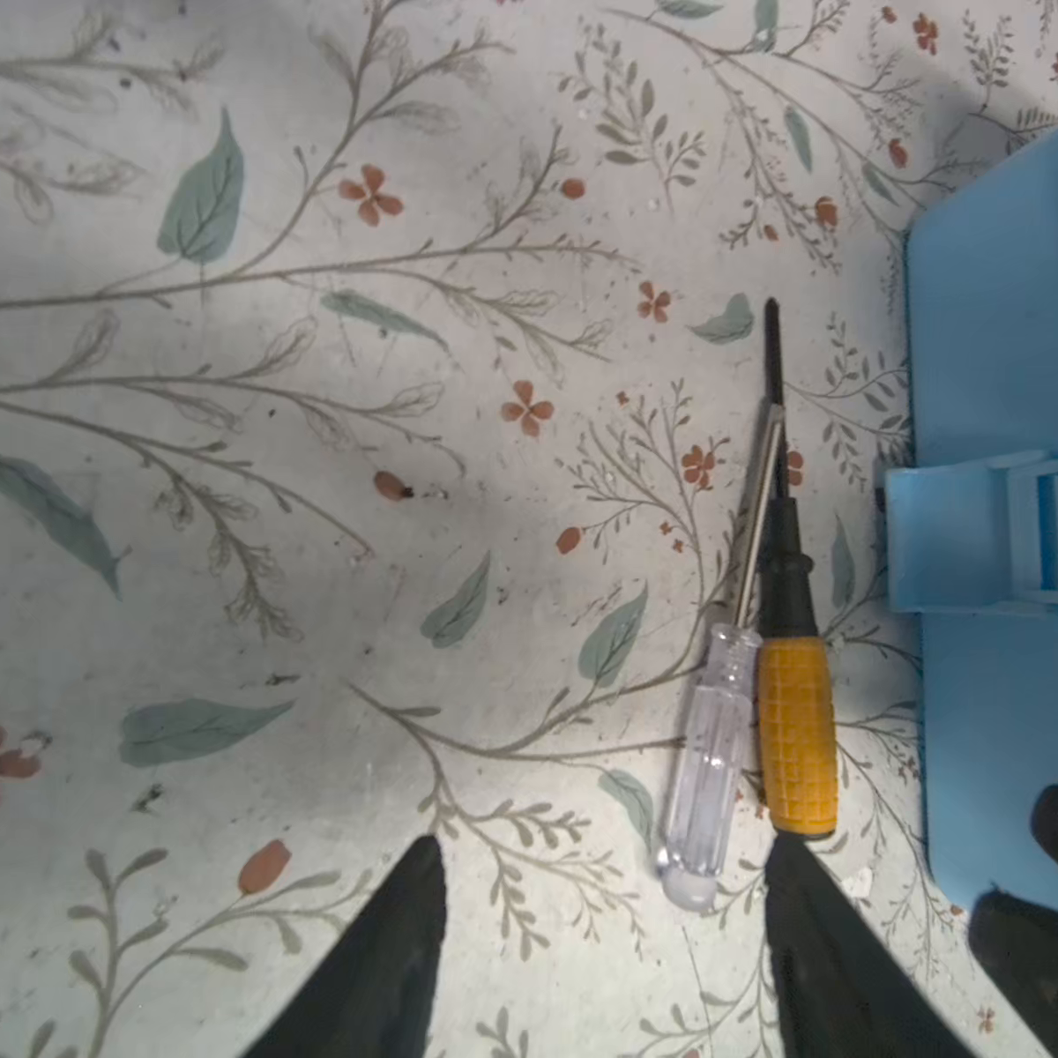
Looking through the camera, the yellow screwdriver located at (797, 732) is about 0.18 meters away.
